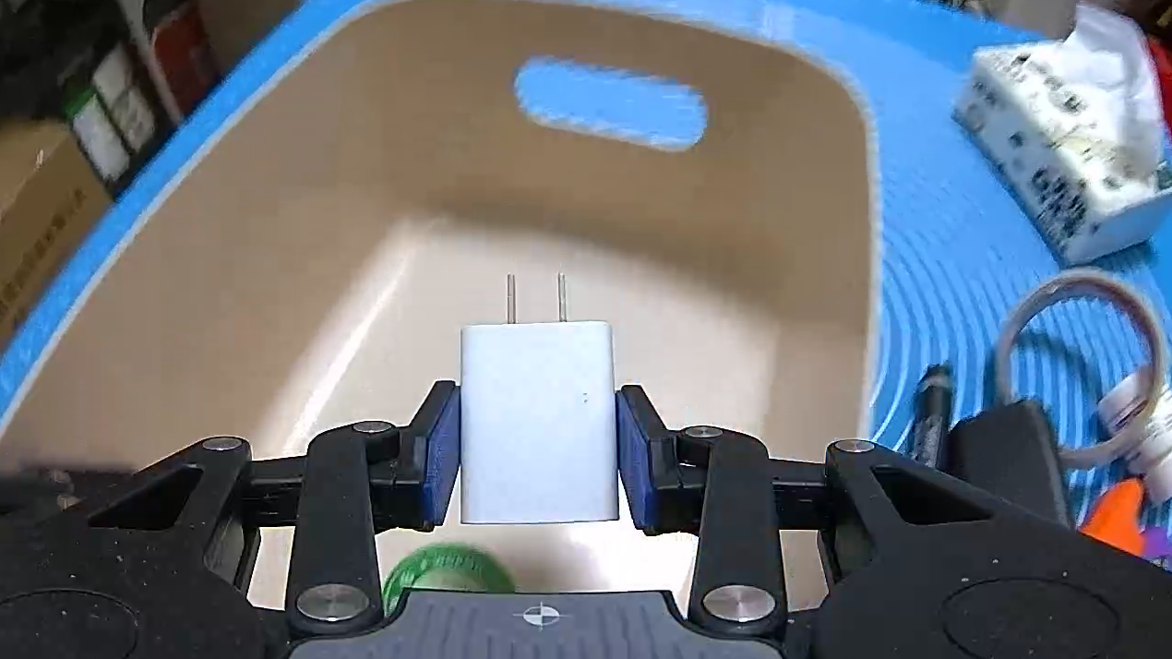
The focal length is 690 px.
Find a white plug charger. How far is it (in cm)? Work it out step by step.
Position in the image: (536, 385)
Opposite edges: (540, 323), (540, 522)
Size in the image = 522 − 323 = 199 px
Actual size ≈ 3.9 cm
Depth = focal length × actual size ÷ size in the image = 690 × 3.9 ÷ 199 = 13.5 cm
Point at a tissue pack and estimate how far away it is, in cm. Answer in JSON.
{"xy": [1029, 118], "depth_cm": 30.7}
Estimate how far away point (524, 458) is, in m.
0.126
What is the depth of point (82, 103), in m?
0.879
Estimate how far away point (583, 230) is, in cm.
31.6
